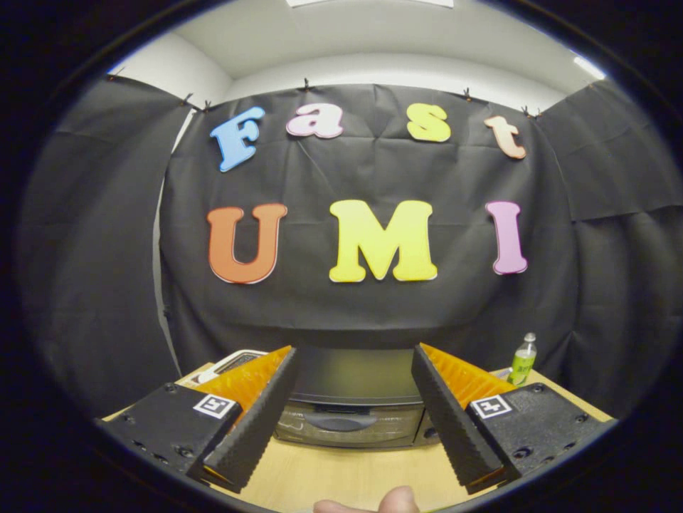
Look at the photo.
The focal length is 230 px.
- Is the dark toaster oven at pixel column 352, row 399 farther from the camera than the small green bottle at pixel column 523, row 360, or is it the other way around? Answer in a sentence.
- For the dark toaster oven at pixel column 352, row 399 versus the small green bottle at pixel column 523, row 360, the deeper object is the small green bottle.
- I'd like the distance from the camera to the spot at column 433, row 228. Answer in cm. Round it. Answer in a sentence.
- The camera is separated from the spot at column 433, row 228 by 74 cm.
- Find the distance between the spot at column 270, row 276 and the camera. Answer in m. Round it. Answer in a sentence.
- Seen from the camera, the spot at column 270, row 276 lies at a depth of 0.74 m.
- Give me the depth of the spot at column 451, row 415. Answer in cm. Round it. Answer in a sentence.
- The spot at column 451, row 415 sits 6 cm from the camera.
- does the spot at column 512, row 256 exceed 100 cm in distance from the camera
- No
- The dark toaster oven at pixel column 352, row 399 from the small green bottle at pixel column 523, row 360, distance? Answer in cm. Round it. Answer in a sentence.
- The straight-line distance between the dark toaster oven at pixel column 352, row 399 and the small green bottle at pixel column 523, row 360 is 44 cm.
